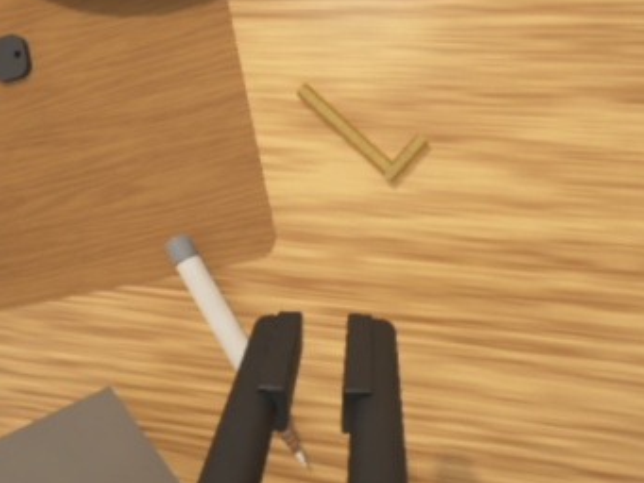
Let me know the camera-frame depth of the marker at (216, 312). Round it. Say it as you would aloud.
twenty-six centimetres
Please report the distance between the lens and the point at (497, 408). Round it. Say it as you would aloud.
twenty-five centimetres
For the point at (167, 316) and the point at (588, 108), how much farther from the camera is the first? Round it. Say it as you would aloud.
five centimetres
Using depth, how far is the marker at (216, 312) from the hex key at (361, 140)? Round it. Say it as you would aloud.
ten centimetres
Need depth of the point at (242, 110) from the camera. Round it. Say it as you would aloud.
twenty-seven centimetres
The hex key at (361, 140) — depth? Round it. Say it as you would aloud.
twenty-five centimetres
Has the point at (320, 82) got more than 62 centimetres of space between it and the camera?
no
